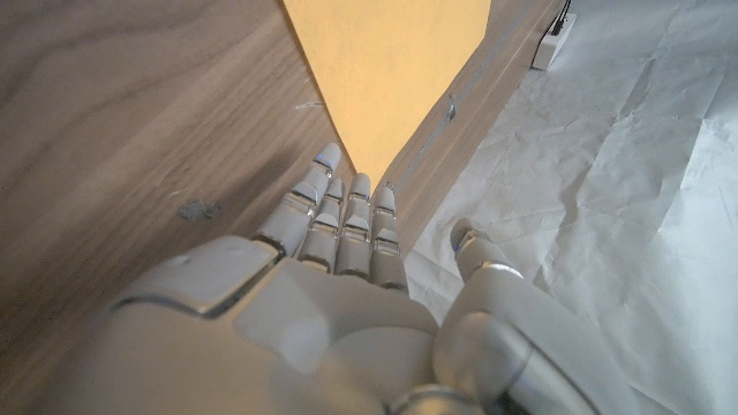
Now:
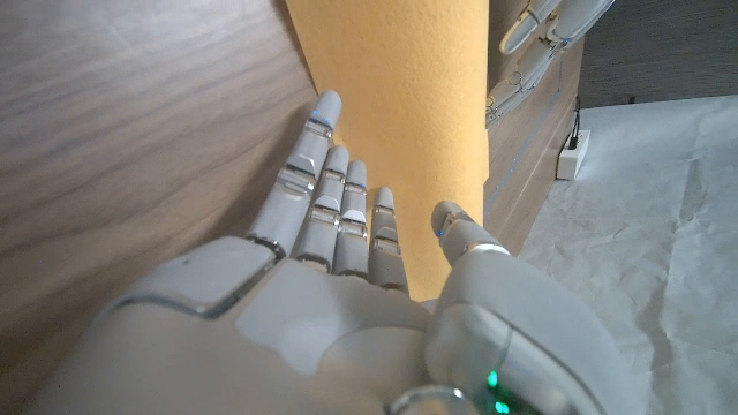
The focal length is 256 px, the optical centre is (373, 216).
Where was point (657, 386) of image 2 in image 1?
[559, 237]
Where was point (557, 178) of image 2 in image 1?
[532, 67]
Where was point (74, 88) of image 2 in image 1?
out of view
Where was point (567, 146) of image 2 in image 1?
[551, 31]
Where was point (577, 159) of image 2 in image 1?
[555, 48]
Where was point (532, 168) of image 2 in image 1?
[514, 51]
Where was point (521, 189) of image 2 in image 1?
[500, 73]
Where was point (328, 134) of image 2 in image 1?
moved
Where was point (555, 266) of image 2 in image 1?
[510, 152]
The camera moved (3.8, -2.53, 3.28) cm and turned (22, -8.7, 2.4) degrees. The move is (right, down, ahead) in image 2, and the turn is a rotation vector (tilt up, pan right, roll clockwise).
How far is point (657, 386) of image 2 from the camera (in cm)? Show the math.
Same point in image 1: (559, 237)
Lens distortion: small, but non-square pixels can throw off triangulation
Estimated depth ~ 35.4 cm
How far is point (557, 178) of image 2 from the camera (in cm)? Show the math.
Same point in image 1: (532, 67)
Lens distortion: small, but non-square pixels can throw off triangulation
Estimated depth ~ 70.0 cm
